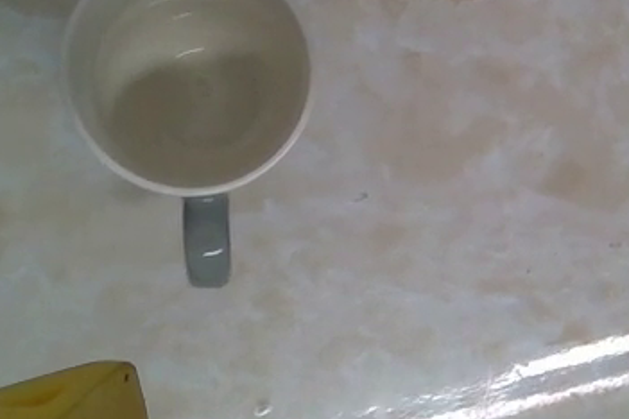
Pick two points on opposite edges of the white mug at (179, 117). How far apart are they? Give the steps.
Physical size ≈ 7.6 cm
Opposite edges: (111, 168), (300, 29)
Size in pixels = √((300 − 111)² + (168 − 29)²) = 235 px
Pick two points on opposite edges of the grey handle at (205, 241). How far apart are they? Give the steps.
Physical size ≈ 1.5 cm
Opposite edges: (185, 241), (230, 241)
Size in pixels = 230 − 185 = 45 px
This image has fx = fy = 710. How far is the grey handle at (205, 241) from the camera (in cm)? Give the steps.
Depth = focal length × physical size ÷ size in pixels = 710 × 1.5 ÷ 45 = 23.7 cm
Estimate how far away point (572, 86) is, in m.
0.37
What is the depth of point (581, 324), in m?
0.36
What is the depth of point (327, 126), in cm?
33.8
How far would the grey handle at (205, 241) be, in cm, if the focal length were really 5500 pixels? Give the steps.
Depth = focal length × physical size ÷ size in pixels = 5500 × 1.5 ÷ 45 = 183.3 cm
